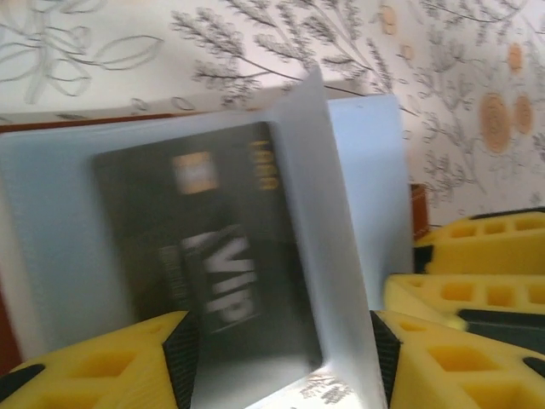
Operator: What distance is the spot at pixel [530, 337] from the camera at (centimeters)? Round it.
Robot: 9 centimeters
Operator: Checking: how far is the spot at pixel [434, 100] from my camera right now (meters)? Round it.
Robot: 0.18 meters
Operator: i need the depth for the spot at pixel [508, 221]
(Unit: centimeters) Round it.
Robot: 14 centimeters
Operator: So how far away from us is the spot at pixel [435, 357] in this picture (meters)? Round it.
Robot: 0.07 meters
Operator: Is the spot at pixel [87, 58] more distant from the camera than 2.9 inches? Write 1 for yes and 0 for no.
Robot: 1
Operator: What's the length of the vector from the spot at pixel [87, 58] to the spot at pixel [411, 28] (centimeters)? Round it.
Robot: 15 centimeters
